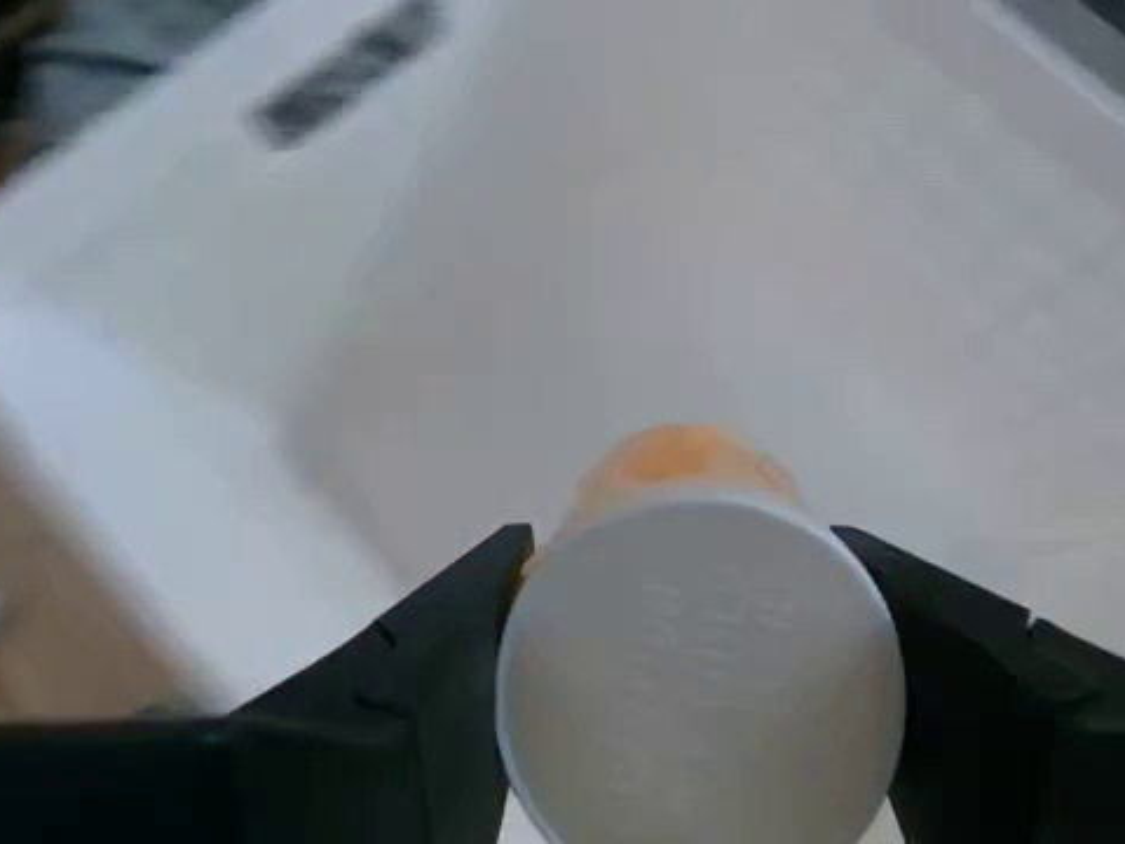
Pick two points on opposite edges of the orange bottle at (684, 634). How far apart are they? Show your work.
Real size ≈ 4.1 cm
Edges: (505, 634), (896, 634)
Apparent size = 896 - 505 = 391 px
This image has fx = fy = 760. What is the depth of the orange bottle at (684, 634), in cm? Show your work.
Depth = focal length × real size / apparent size = 760 × 4.1 / 391 = 8.0 cm
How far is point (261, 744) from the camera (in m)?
0.039
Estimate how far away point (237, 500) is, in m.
0.286
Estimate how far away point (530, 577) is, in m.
0.078
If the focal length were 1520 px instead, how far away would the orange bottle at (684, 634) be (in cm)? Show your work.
Depth = focal length × real size / apparent size = 1520 × 4.1 / 391 = 15.9 cm
